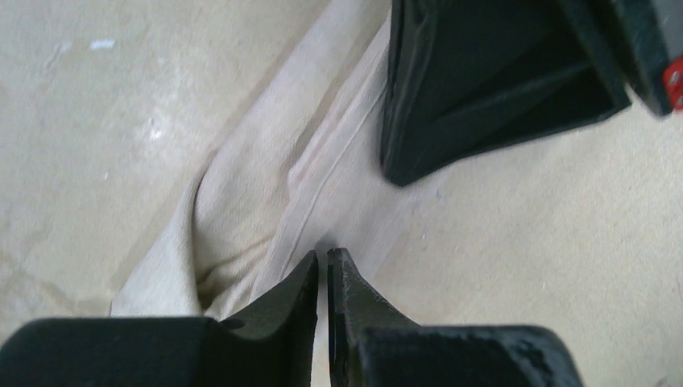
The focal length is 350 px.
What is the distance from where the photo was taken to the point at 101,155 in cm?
15.0

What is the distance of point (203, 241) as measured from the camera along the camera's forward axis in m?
0.154

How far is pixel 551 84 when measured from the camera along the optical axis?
0.298 ft

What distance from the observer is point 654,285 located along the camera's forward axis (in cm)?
19.4

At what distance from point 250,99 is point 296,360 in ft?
0.357

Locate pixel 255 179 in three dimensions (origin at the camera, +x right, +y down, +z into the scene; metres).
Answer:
(-0.039, -0.007, 0.148)

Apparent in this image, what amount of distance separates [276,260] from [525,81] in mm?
114

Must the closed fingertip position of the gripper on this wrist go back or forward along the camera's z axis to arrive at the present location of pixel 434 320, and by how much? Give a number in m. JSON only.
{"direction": "forward", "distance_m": 0.043}

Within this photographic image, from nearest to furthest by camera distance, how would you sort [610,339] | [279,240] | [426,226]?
[279,240]
[426,226]
[610,339]

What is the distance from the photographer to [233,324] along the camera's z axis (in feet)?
0.238

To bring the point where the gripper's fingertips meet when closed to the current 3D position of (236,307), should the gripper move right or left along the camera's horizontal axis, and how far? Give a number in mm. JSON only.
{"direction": "left", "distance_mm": 42}

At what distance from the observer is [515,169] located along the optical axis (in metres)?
0.165

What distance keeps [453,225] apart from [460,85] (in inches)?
3.50

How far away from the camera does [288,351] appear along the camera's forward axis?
6.6 cm

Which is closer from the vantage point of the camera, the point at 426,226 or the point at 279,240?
the point at 279,240

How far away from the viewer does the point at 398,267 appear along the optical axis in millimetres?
178

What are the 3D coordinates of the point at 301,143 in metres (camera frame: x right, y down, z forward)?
(-0.019, -0.023, 0.147)

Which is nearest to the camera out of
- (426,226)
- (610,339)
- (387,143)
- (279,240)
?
(387,143)

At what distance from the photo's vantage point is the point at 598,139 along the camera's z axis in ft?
0.535

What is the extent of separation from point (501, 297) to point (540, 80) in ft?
0.446

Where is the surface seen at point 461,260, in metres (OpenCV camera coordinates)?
(0.059, 0.033, 0.179)

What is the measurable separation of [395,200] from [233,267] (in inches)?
3.16

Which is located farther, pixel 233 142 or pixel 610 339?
pixel 610 339

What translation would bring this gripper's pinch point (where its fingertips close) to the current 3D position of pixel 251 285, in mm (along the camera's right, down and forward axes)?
(-35, 15, 6)

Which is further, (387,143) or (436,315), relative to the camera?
(436,315)

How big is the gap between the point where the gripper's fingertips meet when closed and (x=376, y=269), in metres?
0.038

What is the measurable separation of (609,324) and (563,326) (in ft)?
0.093
